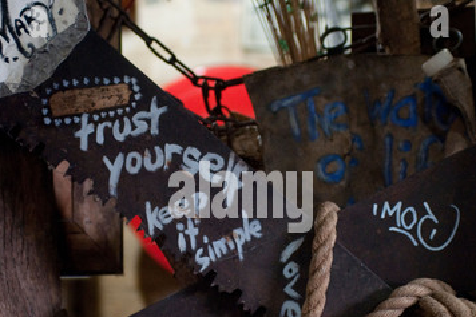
[request] So how far away from us is the saw blade at (145,165) in this picture (centimeters)?
[reply] 83.9 cm
[request] width of the saw blade at (145,165) (centimeters)?
[reply] 11.6 cm
[request] Find the true width of the rusty metal sign at (354,121). I need it in centimeters.
[reply] 23.1 cm
